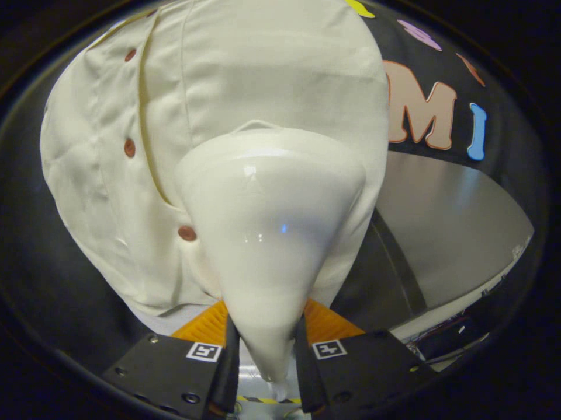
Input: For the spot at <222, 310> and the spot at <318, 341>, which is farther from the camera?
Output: The spot at <222, 310>, it's more distant.
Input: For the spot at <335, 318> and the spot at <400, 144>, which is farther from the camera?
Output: The spot at <400, 144>, it's more distant.
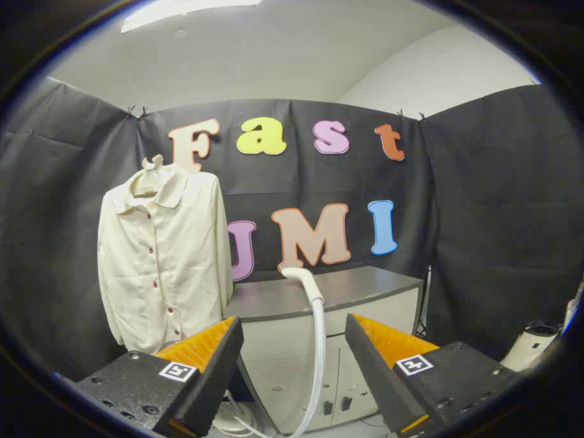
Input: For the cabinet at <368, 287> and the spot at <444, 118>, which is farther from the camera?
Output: The spot at <444, 118>, it's more distant.
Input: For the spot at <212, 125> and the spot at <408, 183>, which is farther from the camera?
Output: The spot at <408, 183>, it's more distant.
